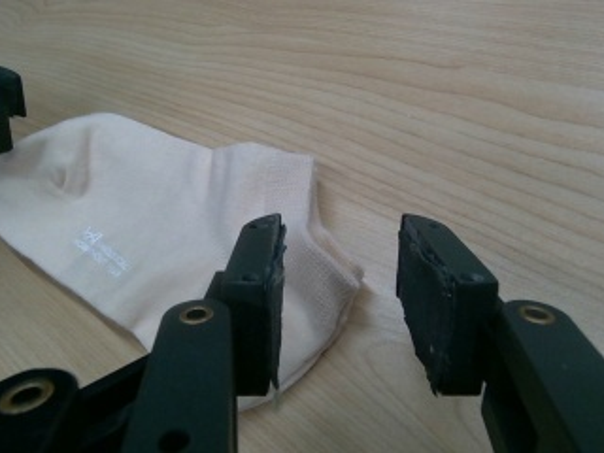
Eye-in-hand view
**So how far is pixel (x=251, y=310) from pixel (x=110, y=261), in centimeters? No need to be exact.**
12 cm

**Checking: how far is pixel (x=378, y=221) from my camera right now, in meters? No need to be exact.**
0.15 m

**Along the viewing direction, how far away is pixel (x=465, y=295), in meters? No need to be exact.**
0.07 m

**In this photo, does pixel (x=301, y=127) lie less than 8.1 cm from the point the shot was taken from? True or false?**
False

